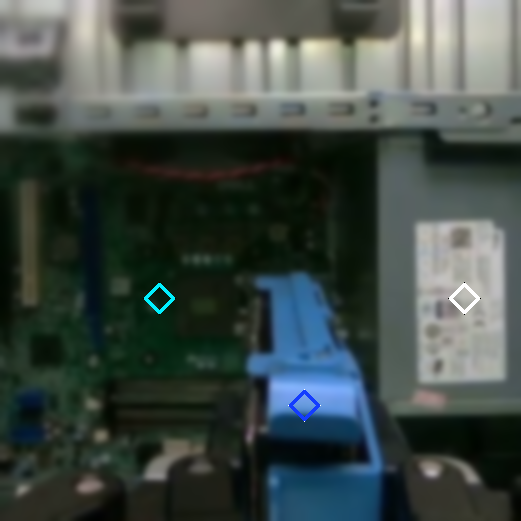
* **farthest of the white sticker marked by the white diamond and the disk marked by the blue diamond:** the white sticker
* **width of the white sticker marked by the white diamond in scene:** 4.2 cm
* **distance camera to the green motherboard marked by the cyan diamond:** 44.9 cm
